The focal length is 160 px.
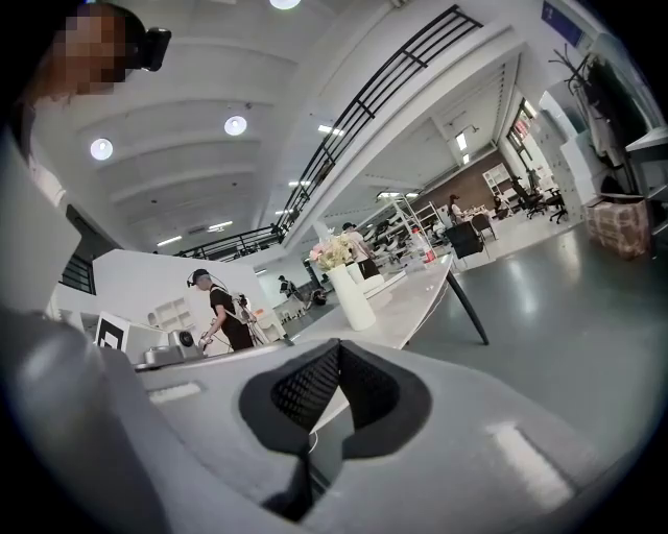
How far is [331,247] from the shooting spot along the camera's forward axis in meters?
0.564

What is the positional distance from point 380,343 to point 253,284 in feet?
13.350

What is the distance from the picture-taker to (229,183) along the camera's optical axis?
5.299 metres

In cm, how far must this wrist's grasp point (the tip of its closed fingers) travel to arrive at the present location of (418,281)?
76.7

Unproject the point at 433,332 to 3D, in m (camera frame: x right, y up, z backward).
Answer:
(0.964, -0.708, -1.371)

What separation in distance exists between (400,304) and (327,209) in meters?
3.722

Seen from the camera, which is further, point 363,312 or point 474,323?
point 474,323

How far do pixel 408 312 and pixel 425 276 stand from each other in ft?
1.110

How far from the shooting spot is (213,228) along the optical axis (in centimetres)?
692.3

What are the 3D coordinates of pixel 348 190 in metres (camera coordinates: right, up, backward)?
(0.243, 1.670, -3.494)

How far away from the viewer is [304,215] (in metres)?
4.444

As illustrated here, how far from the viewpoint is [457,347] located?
99.8 centimetres

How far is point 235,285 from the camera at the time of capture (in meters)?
3.506

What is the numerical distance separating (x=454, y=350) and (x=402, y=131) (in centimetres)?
299.5

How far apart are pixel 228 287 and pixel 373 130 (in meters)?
4.507

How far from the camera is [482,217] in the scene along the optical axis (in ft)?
9.717

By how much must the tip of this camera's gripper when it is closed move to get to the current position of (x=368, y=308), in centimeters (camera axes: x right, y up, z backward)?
(12.3, -11.9, -46.1)

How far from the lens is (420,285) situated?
2.228ft

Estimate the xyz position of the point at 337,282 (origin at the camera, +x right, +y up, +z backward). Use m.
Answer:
(0.000, -0.073, -0.568)

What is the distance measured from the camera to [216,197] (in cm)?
556.0

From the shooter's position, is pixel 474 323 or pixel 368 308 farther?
pixel 474 323

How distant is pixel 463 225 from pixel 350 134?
3008 mm
